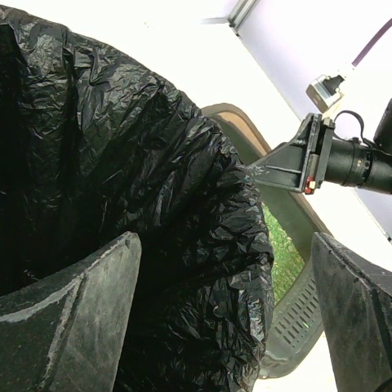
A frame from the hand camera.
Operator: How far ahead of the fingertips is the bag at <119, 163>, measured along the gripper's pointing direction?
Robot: 0.09 meters
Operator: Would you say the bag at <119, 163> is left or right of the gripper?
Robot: left
